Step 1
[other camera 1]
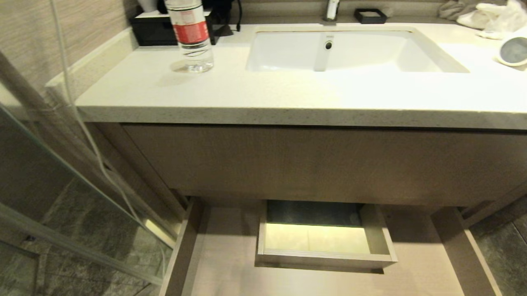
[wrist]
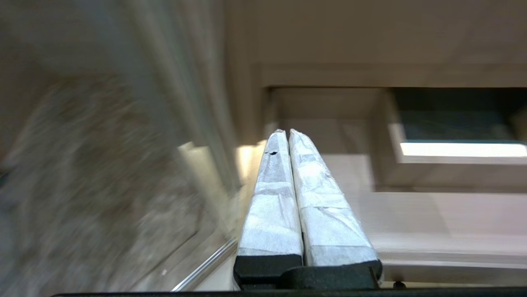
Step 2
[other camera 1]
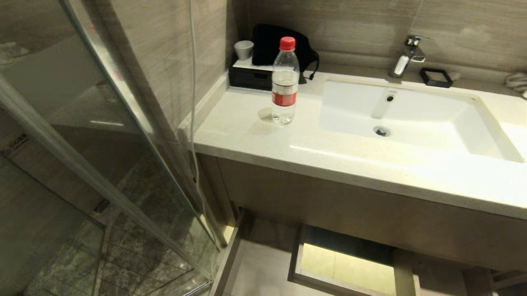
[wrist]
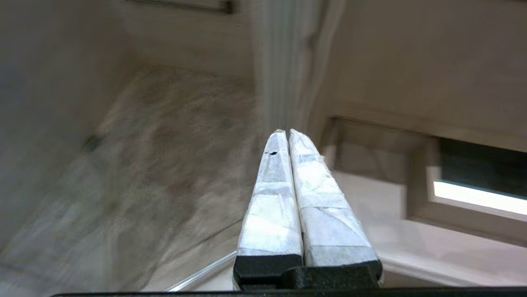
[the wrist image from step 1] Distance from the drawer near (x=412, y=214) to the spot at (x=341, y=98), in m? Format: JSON {"result_m": 0.290}
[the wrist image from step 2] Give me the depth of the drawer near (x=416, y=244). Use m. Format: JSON {"result_m": 0.674}
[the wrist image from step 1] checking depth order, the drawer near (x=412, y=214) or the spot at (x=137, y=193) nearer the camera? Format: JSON {"result": "drawer near (x=412, y=214)"}
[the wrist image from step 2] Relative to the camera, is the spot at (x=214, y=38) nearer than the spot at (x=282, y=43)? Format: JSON {"result": false}
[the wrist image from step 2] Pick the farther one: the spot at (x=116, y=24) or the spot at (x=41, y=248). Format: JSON {"result": "spot at (x=116, y=24)"}
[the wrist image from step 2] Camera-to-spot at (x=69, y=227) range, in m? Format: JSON {"result_m": 0.880}
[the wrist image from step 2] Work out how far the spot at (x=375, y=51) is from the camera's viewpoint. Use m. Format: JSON {"result_m": 0.485}
